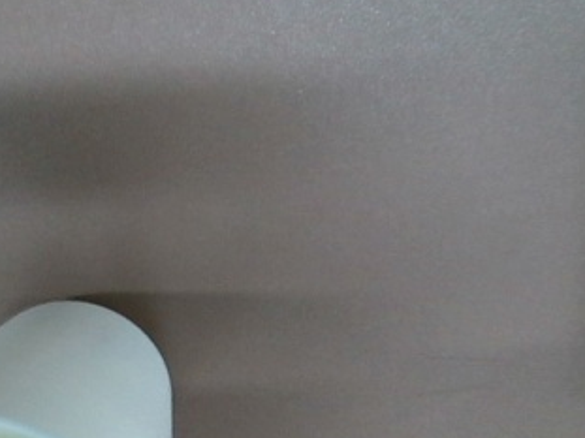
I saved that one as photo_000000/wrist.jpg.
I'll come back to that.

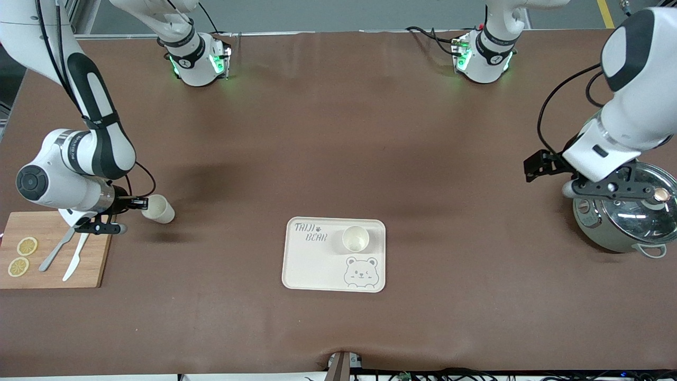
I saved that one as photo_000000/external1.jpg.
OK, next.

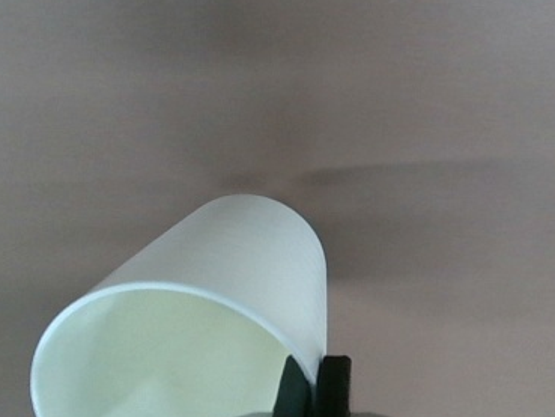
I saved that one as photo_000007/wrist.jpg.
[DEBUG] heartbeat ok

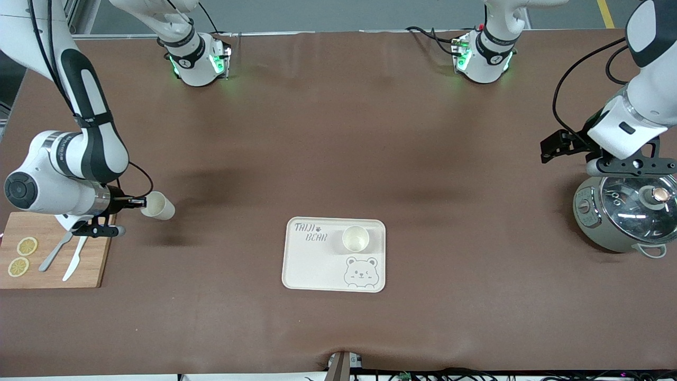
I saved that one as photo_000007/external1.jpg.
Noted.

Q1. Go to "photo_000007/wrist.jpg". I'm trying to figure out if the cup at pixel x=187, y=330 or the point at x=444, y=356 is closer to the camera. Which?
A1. Going with the cup at pixel x=187, y=330.

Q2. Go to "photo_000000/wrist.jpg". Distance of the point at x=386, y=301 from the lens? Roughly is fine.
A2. About 21 cm from the camera.

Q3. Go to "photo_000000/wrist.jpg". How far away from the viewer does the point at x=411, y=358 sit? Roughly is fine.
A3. It's 22 cm away.

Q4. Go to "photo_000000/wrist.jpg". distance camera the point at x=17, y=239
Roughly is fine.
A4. Its depth is about 20 cm.

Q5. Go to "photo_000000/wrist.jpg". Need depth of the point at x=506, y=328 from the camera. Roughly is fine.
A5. It's roughly 22 cm from the lens.

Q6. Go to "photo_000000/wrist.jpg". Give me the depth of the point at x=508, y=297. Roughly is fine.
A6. Roughly 21 cm.

